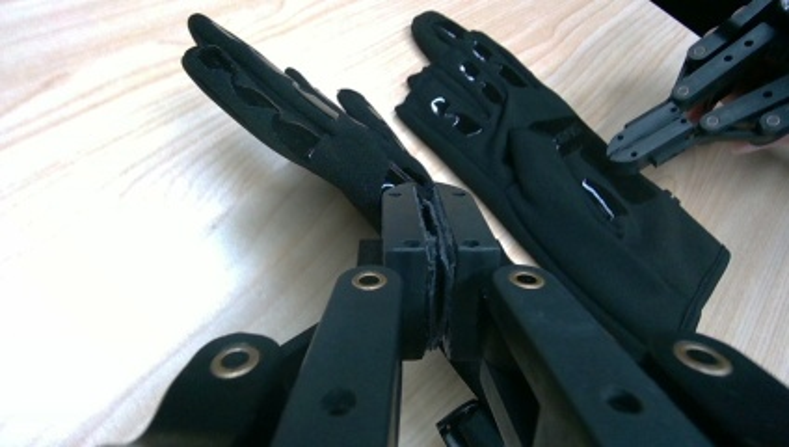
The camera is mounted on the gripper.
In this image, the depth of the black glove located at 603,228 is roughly 8.1 inches.
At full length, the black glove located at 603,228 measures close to 7.8 inches.
